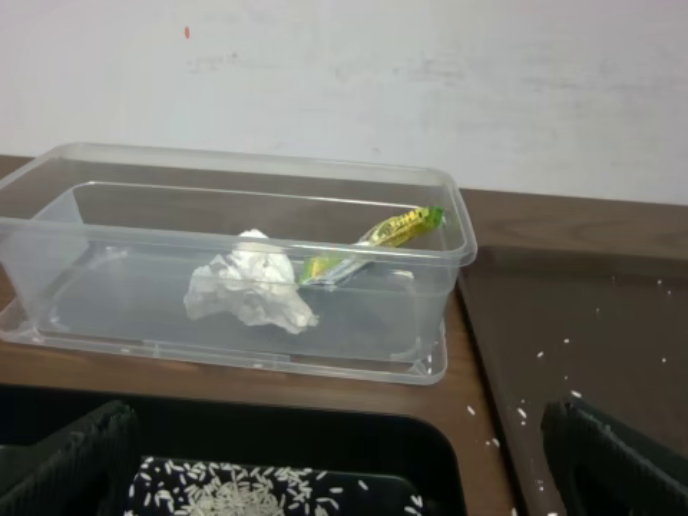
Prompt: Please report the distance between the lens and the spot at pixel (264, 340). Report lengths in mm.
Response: 330 millimetres

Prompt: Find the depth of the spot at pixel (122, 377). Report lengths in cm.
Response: 31 centimetres

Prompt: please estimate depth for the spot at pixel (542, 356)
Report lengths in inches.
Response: 14 inches

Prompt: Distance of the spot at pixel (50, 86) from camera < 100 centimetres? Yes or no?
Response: yes

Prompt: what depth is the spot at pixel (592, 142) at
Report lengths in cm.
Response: 60 centimetres

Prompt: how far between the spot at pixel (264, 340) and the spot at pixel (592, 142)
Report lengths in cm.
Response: 50 centimetres

